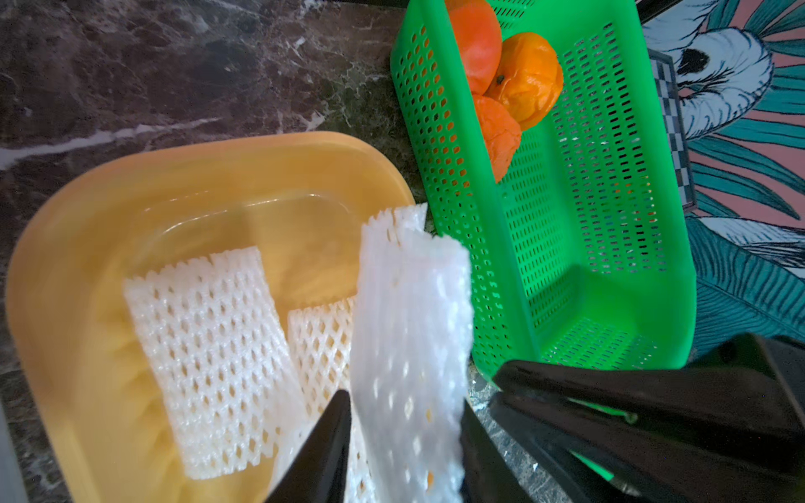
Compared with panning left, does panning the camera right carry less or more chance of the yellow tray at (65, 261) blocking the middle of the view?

less

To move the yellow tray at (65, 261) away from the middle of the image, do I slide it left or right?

left

